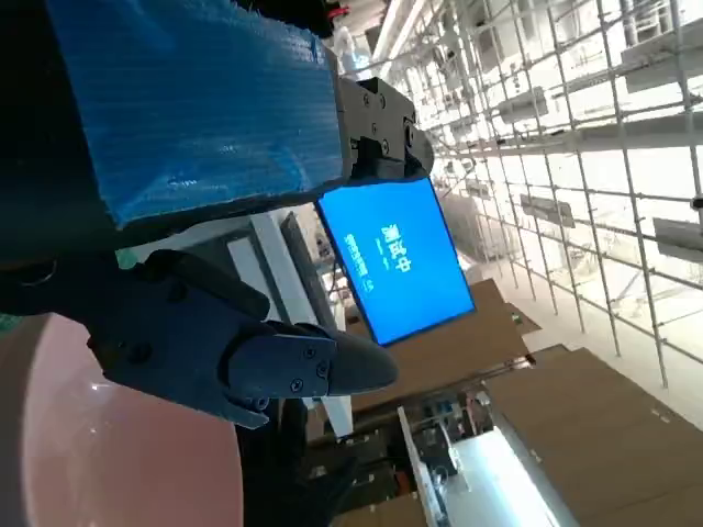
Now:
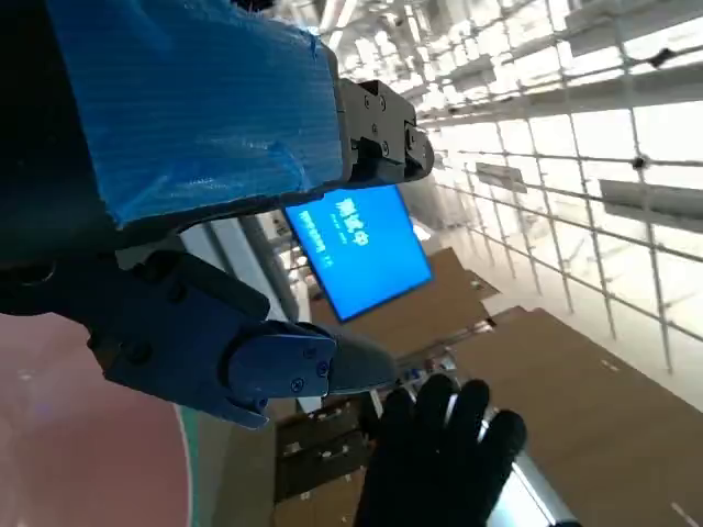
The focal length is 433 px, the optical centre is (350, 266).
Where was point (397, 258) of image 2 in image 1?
[438, 287]
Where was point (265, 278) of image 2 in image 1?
[307, 299]
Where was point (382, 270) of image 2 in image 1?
[423, 298]
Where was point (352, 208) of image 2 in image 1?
[396, 233]
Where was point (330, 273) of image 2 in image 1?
[370, 297]
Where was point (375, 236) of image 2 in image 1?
[418, 263]
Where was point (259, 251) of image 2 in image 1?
[302, 272]
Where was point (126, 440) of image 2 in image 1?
[181, 446]
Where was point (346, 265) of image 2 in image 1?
[388, 290]
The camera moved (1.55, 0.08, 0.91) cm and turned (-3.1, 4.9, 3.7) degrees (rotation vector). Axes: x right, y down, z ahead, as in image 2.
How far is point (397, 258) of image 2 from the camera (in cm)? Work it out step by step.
Match in image 1: (438, 287)
Lens distortion: small
With the camera's turn undone = (438, 287) rotated by (3.1, -4.9, -3.7) degrees = (400, 259)
Disparity in x = 400 - 397 = 3 px, too small to triangulate
Estimated depth ≈ 137.6 cm
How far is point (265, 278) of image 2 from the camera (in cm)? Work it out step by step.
Match in image 1: (307, 299)
Lens distortion: small
With the camera's turn undone = (307, 299) rotated by (3.1, -4.9, -3.7) degrees = (271, 280)
Disparity in x = 271 - 265 = 6 px, too small to triangulate
Estimated depth ≈ 120.4 cm
